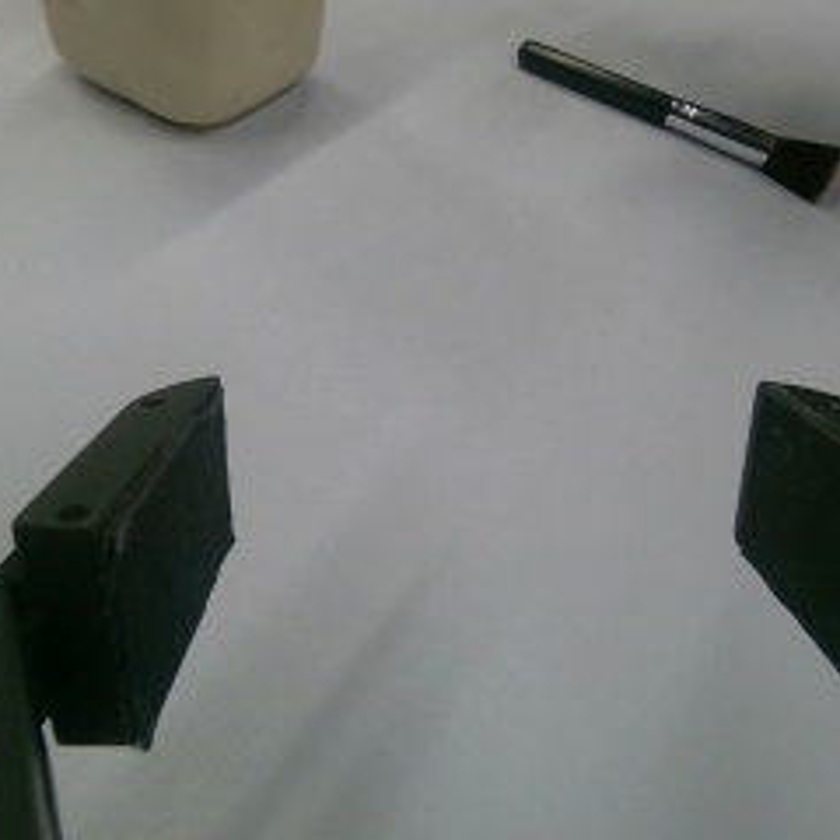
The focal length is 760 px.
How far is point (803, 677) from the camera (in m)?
0.177
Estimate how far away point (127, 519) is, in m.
0.072
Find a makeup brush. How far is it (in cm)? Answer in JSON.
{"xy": [799, 166], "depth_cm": 30.7}
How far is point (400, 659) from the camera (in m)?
0.165
